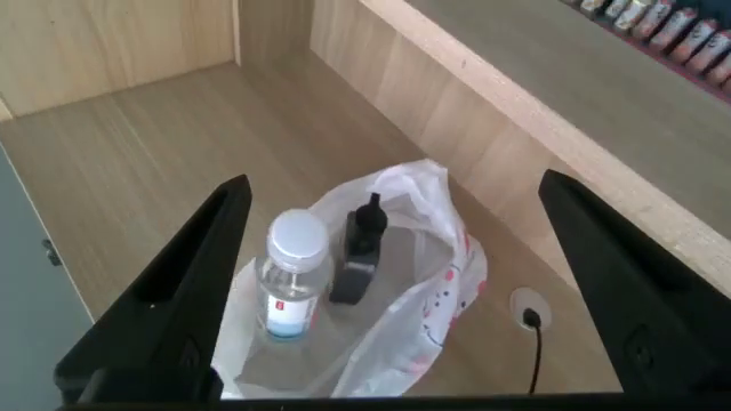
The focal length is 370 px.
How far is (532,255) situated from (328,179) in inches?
12.23

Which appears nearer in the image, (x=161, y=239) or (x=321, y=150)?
(x=161, y=239)

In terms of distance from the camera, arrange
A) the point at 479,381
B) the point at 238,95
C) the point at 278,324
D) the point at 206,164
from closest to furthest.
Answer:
the point at 278,324 → the point at 479,381 → the point at 206,164 → the point at 238,95

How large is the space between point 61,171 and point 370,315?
0.41 metres

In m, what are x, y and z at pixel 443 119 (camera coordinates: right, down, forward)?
(0.116, -0.122, 0.539)

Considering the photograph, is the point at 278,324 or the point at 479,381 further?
the point at 479,381

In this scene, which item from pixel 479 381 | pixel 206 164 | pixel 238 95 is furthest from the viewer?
pixel 238 95

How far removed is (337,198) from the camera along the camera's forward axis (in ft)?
1.48

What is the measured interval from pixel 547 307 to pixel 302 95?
1.599 feet

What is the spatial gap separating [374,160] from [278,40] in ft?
0.91

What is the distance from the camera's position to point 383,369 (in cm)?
33.7

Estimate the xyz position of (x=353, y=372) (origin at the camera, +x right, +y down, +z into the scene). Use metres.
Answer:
(-0.009, 0.153, 0.334)

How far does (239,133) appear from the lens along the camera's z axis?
544 millimetres

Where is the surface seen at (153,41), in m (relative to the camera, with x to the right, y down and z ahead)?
(-0.296, -0.228, 0.520)

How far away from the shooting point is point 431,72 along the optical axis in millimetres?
519

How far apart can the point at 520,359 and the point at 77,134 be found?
24.79 inches

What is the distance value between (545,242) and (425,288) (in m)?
0.24

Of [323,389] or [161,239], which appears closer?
[323,389]

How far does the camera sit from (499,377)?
16.61 inches

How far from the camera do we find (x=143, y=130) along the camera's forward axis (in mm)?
510

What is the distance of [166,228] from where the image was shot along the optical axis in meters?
0.44

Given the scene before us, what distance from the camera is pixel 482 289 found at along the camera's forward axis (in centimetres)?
48.3

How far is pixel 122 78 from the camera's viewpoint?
0.53 m
